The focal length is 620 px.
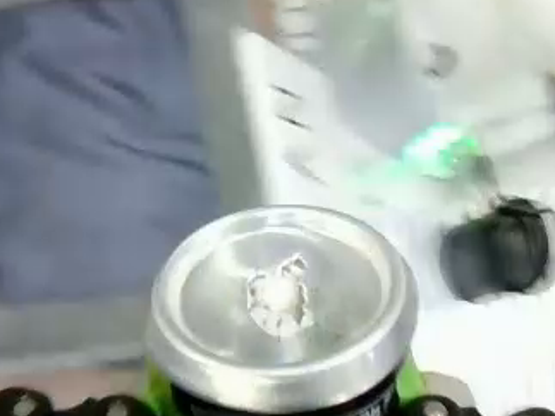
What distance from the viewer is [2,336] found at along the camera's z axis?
37.6 cm

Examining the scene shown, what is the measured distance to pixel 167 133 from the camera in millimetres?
435

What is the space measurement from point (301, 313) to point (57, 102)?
0.369 meters

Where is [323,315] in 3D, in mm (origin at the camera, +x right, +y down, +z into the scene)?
(9, 20, 115)

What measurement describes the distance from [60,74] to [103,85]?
0.113 feet

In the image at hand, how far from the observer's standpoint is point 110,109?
43.5 cm

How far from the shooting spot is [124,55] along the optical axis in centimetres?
44.7

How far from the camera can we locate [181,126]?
43.8 cm

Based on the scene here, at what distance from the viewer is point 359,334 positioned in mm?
110

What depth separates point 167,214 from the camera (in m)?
0.420

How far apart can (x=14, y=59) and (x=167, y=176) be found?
0.493ft

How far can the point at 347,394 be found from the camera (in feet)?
0.340

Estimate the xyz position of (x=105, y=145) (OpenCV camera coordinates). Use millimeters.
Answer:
(-121, -44, 428)

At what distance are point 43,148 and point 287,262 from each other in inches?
13.68

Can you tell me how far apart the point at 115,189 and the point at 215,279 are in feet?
1.036

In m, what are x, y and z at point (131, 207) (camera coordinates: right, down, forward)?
(-0.100, 0.000, 0.419)

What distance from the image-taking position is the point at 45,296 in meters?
0.391
